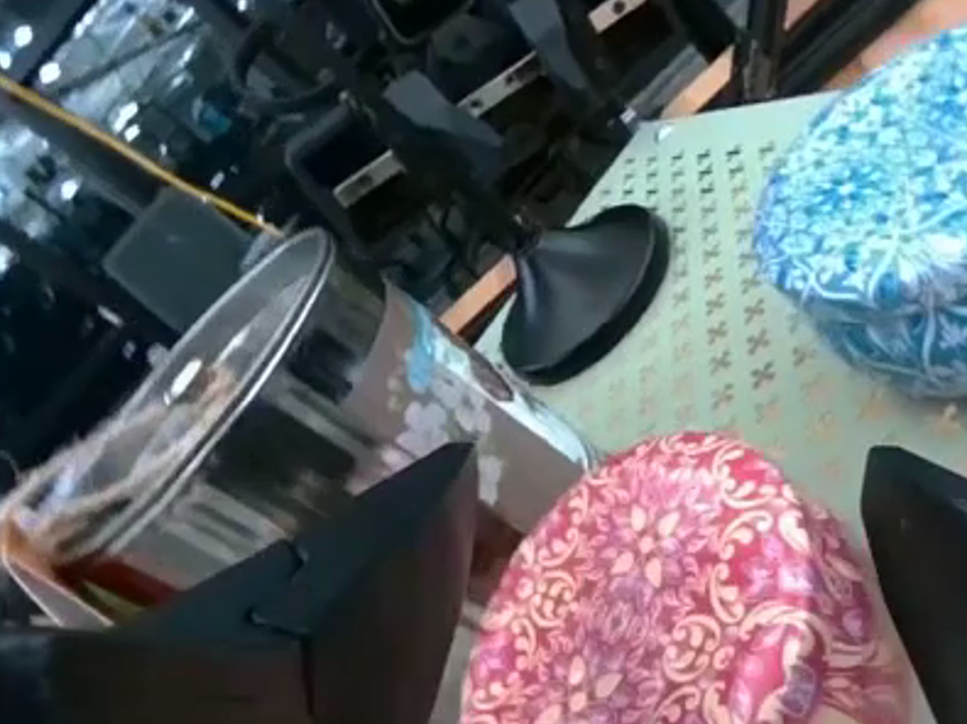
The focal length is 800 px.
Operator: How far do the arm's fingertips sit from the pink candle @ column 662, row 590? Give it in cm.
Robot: 1.5 cm.
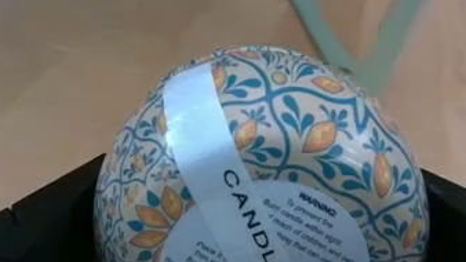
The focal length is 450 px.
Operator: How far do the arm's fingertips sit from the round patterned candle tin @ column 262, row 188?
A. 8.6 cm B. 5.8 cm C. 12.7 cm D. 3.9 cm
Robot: D
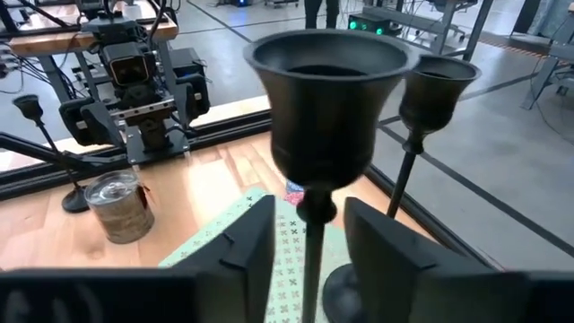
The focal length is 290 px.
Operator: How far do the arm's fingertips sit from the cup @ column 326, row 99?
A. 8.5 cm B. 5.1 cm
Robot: B
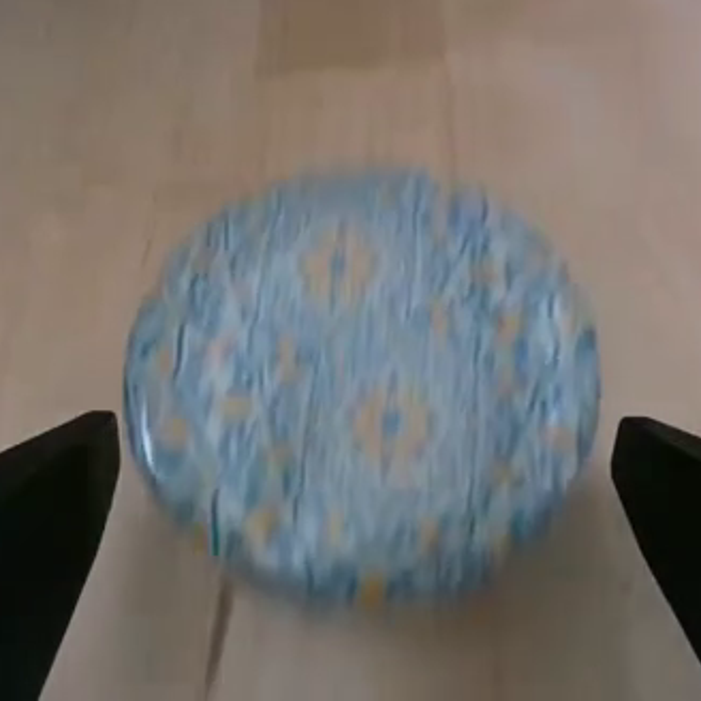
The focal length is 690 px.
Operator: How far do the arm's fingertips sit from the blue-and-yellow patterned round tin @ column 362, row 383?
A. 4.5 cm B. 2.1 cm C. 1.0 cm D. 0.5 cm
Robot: B
